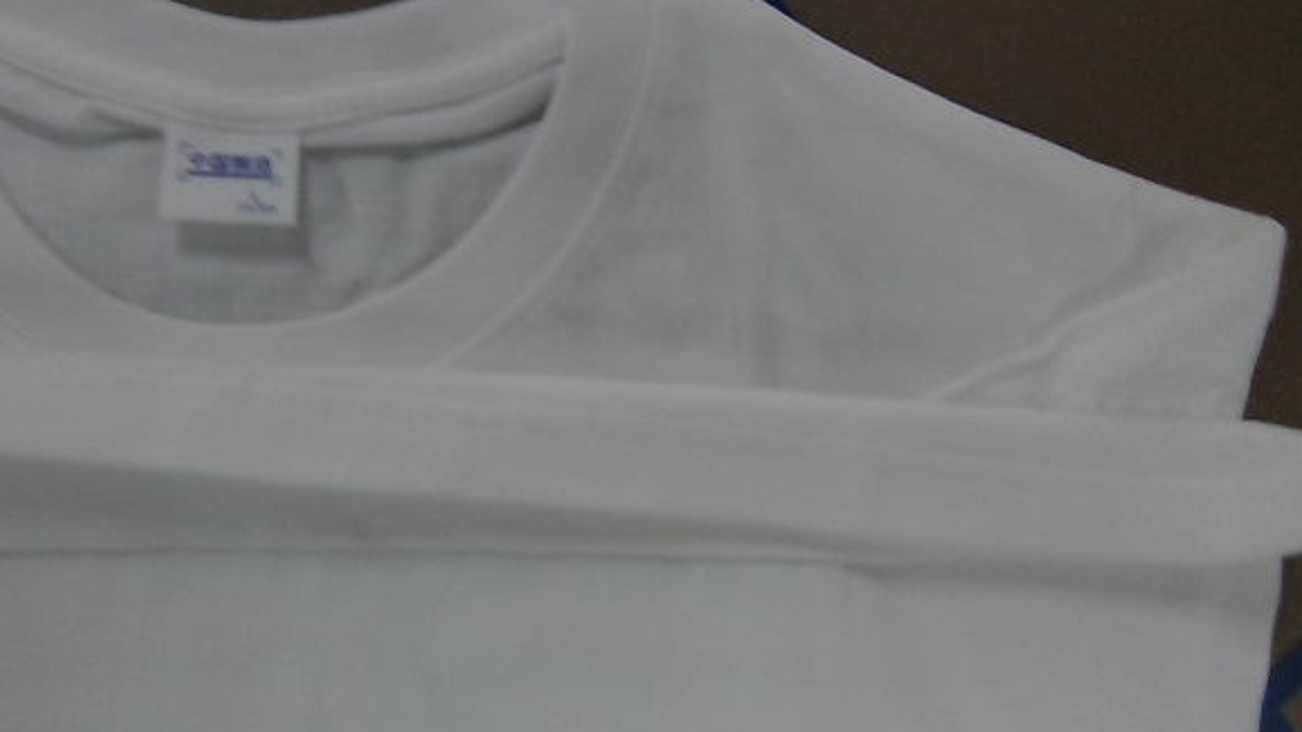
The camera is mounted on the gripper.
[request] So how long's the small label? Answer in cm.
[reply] Roughly 3.1 centimeters.
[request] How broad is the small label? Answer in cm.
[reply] Roughly 2.1 centimeters.
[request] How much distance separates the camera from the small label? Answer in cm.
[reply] Roughly 24.4 centimeters.
